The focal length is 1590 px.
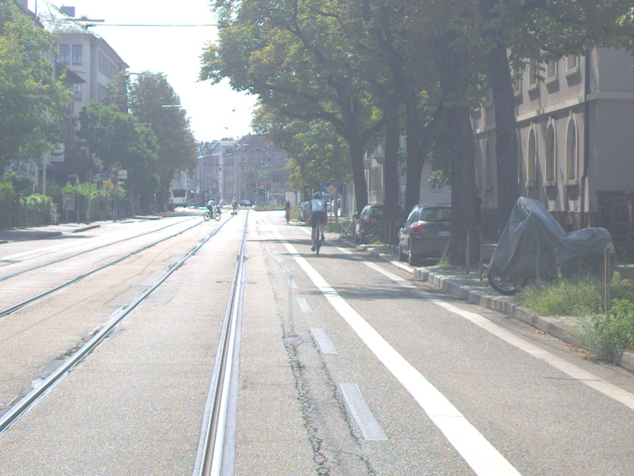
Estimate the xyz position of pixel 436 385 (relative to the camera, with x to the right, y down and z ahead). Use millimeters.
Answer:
(1002, 1237, 13456)

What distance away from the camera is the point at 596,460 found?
32.2ft

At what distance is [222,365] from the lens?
14.8m

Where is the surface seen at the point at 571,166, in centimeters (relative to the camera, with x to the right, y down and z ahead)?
(726, -202, 4578)

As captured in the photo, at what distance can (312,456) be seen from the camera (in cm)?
967

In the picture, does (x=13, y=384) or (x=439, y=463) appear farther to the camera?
(x=13, y=384)

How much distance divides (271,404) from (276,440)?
1.72 m

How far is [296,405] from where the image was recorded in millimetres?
11992

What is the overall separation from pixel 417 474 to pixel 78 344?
8280mm

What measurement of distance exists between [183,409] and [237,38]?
53150 mm

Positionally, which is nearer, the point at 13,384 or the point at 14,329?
the point at 13,384

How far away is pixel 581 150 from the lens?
44.3m

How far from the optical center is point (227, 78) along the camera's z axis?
66.7 m

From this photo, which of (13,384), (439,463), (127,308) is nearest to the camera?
(439,463)

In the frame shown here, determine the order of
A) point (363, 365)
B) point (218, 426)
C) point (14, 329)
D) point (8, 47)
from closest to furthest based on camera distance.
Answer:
point (218, 426), point (363, 365), point (14, 329), point (8, 47)

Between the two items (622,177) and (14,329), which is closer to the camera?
(14,329)

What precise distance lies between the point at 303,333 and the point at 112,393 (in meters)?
6.29

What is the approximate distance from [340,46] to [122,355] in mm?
35132

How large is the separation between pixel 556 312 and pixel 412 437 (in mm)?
10311

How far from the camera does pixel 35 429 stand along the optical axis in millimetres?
10613

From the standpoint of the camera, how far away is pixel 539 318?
68.0 ft

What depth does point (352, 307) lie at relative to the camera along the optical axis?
23355 millimetres

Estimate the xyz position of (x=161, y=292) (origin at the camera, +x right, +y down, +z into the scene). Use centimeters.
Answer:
(-258, 90, 2635)
